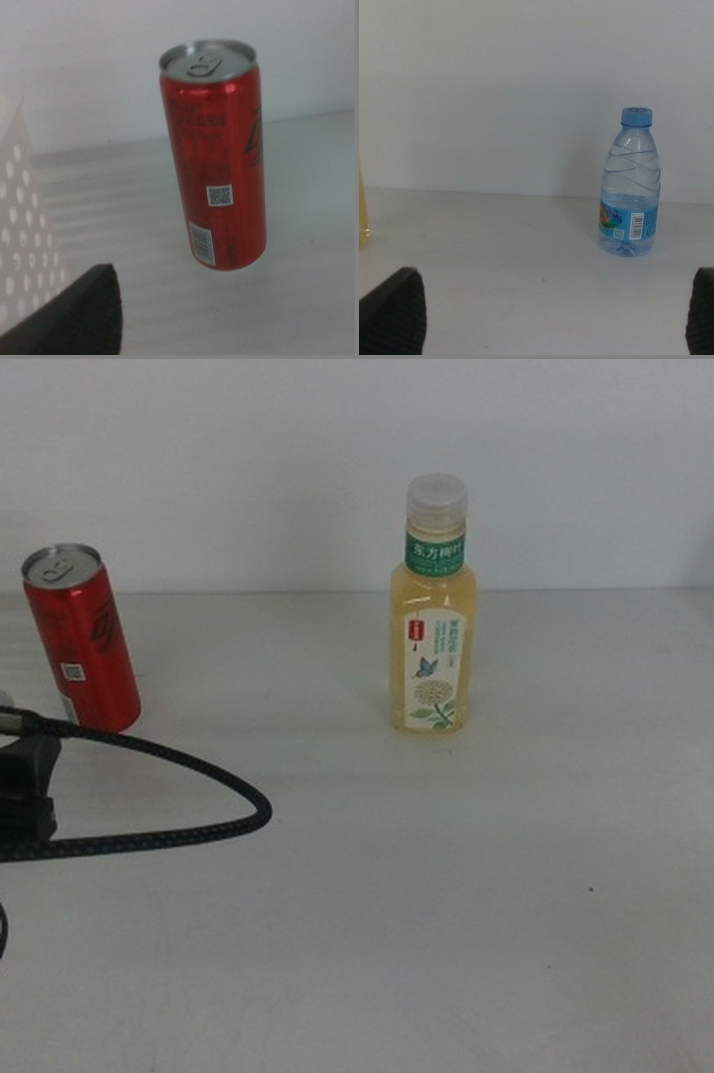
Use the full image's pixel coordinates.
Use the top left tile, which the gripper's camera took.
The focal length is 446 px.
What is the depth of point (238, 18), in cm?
41.4
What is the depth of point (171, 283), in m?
0.312
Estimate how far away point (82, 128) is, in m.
0.456
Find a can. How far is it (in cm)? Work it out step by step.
Position in the image: (217, 155)
Edge pixels: (173, 157), (262, 153)
Span in the image = √((262 - 173)² + (157 - 153)²) = 89 px
Actual span ≈ 5.1 cm
Depth = focal length × actual span / span in the image = 446 × 5.1 / 89 = 25.6 cm
